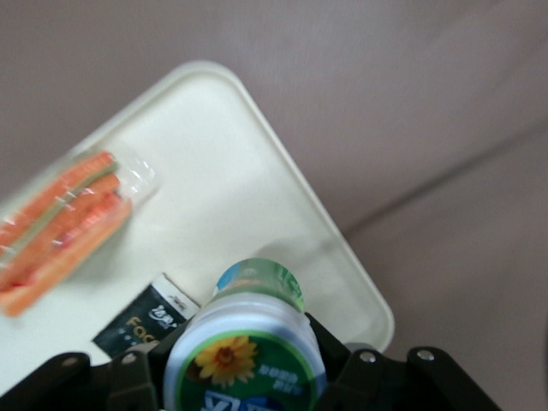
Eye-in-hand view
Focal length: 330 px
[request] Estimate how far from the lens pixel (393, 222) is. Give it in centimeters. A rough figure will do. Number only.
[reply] 26
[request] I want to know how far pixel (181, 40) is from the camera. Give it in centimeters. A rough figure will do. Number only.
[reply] 24
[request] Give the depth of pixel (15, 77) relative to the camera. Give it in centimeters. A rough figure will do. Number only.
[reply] 25
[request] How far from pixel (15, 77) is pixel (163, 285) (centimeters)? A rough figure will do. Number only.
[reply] 19
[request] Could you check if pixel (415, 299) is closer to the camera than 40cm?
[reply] Yes
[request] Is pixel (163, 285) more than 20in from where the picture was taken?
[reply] No
